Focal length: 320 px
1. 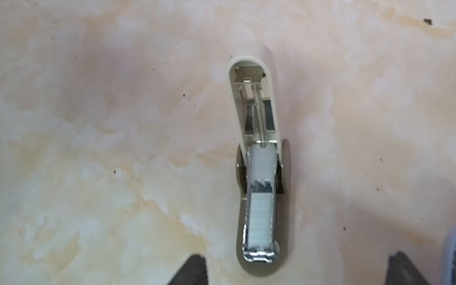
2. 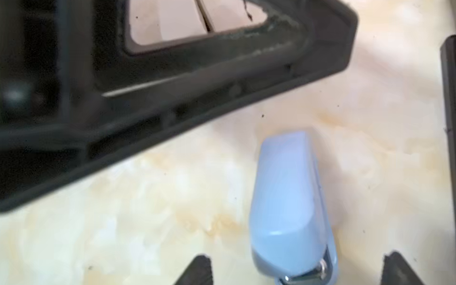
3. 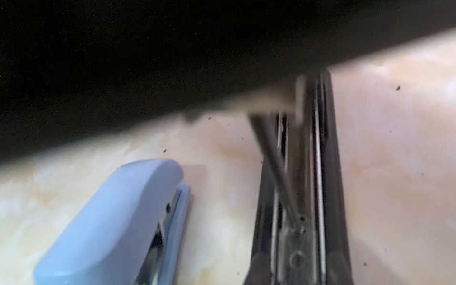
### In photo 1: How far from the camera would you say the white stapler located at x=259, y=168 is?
7 inches

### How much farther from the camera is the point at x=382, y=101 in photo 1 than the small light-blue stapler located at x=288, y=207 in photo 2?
3 inches

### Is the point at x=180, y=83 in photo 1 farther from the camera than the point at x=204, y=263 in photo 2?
yes

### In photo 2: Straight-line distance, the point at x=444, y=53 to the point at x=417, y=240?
4 inches

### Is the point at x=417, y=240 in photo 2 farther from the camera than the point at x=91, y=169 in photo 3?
no

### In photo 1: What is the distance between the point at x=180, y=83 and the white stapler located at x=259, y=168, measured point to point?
4 inches

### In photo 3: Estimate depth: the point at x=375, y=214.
5 inches

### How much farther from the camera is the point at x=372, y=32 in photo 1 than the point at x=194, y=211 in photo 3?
2 inches

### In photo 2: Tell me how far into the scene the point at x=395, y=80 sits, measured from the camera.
6 inches

